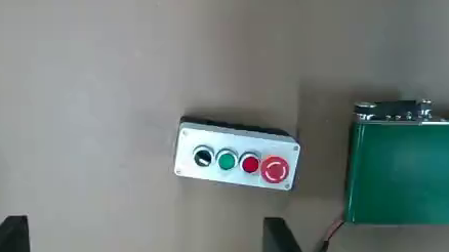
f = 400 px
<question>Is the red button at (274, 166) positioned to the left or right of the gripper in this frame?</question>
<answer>Right</answer>
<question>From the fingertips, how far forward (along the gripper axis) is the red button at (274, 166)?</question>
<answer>15.0 inches</answer>
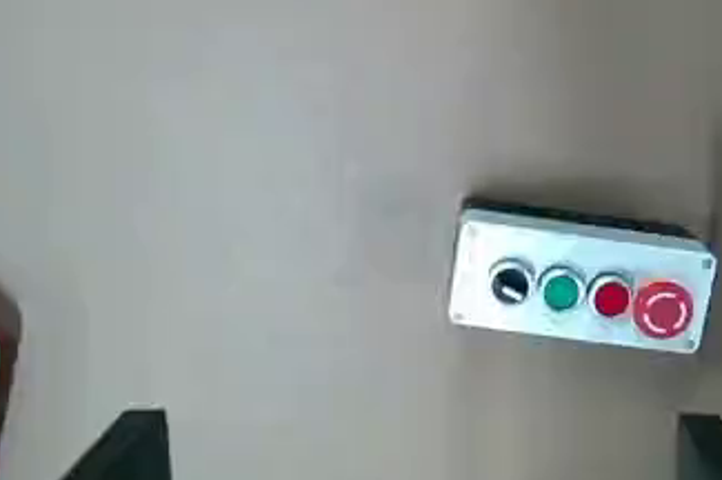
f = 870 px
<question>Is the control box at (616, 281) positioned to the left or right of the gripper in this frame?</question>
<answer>Right</answer>
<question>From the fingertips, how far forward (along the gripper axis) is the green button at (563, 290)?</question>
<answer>15.5 inches</answer>
